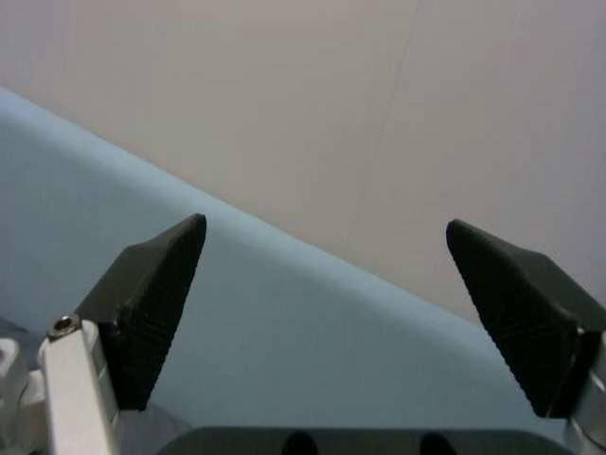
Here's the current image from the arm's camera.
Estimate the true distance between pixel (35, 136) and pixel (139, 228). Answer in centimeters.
Roughly 14.3 centimeters in a straight line.

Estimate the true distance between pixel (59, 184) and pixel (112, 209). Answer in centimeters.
Roughly 6.6 centimeters in a straight line.

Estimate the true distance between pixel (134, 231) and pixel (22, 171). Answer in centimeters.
Roughly 14.0 centimeters in a straight line.

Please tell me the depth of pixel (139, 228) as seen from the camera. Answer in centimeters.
The camera is 33.2 centimeters from pixel (139, 228).

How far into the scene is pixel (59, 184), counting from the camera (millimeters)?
It's 339 millimeters away.

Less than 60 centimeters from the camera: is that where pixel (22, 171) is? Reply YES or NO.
YES

